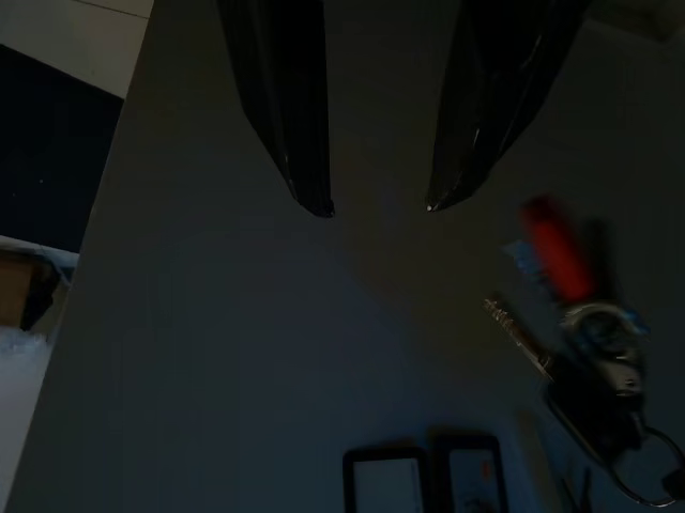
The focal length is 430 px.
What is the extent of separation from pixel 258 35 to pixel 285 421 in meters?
0.30

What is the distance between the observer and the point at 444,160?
97mm

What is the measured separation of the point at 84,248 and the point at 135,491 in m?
0.18

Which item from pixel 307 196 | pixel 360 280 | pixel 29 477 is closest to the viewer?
pixel 307 196

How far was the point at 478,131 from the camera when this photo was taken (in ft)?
0.25

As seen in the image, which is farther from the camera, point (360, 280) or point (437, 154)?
point (360, 280)

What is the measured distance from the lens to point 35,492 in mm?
262

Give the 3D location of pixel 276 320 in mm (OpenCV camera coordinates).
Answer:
(-53, 46, 347)

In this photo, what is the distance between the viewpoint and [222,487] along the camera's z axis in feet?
0.96

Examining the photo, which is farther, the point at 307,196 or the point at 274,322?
the point at 274,322

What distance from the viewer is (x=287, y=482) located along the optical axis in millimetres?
304

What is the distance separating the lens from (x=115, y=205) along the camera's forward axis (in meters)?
0.35

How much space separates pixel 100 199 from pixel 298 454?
26.1cm

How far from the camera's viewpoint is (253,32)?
0.06m

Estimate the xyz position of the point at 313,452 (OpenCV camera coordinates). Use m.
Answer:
(-0.021, 0.141, 0.316)

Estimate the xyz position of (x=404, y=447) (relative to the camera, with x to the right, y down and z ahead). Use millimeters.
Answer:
(49, 144, 331)

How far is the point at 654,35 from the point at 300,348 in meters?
0.99

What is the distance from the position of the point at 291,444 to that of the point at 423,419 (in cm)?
10.8

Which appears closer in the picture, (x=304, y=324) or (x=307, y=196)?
(x=307, y=196)

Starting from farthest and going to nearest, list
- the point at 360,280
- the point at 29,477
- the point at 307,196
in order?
the point at 360,280, the point at 29,477, the point at 307,196

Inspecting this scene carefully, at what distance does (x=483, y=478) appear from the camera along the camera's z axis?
33.5cm

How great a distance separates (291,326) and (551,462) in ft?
0.81

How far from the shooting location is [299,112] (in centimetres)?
7.2
